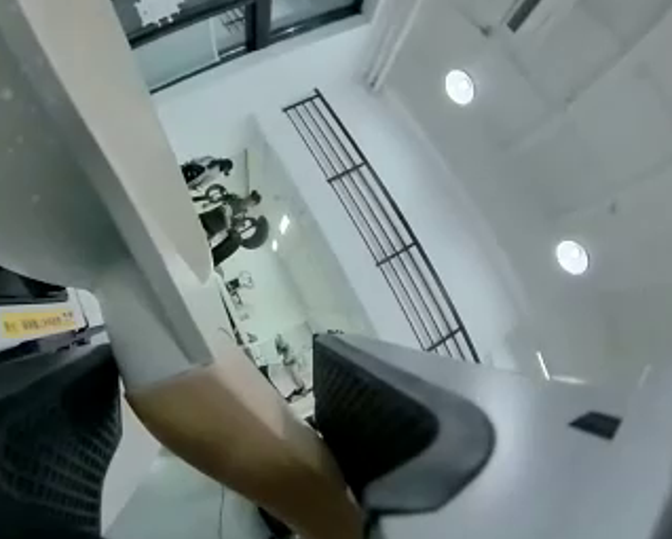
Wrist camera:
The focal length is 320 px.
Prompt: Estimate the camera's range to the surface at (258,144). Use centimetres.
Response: 503.1 centimetres from the camera.

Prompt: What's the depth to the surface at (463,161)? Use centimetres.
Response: The camera is 530.4 centimetres from the surface at (463,161).

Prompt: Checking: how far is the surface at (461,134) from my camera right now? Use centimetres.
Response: It's about 502.5 centimetres away.

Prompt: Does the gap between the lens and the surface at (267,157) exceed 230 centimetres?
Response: yes

